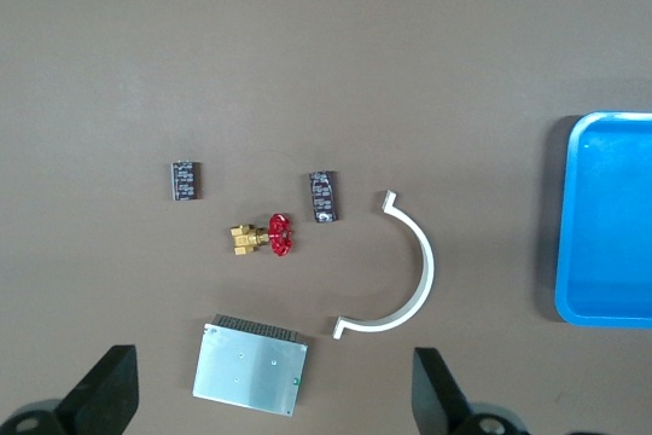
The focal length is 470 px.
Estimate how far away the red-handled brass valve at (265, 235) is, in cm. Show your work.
Real size ≈ 7.3 cm
Edges: (232, 235), (291, 235)
Apparent size = 291 - 232 = 59 px
Distance from the camera = focal length · real size / apparent size = 470 · 7.3 / 59 = 58.2 cm
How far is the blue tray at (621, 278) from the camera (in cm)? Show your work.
Real size ≈ 26.1 cm
Edges: (621, 112), (621, 326)
Apparent size = 326 - 112 = 214 px
Distance from the camera = focal length · real size / apparent size = 470 · 26.1 / 214 = 57.3 cm
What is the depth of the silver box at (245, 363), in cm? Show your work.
Real size ≈ 12.7 cm
Edges: (201, 354), (301, 375)
Apparent size = √((301 - 201)² + (375 - 354)²) = 102 px
Distance from the camera = focal length · real size / apparent size = 470 · 12.7 / 102 = 58.5 cm
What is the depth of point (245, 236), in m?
0.58
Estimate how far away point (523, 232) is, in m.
0.59
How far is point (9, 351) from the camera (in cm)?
61.9
